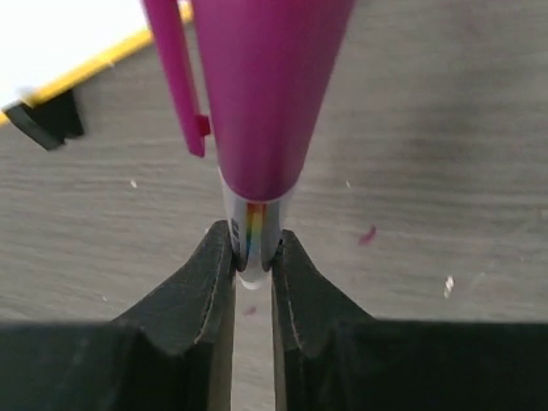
**distance from camera to pixel (475, 72) in inches?**
The camera is 6.7 inches from pixel (475, 72).

**Compared with pixel (140, 191), is pixel (177, 326) farther from the camera?**
no

**quick check: pixel (37, 66) or pixel (413, 58) closer to cam?**
Should be pixel (413, 58).

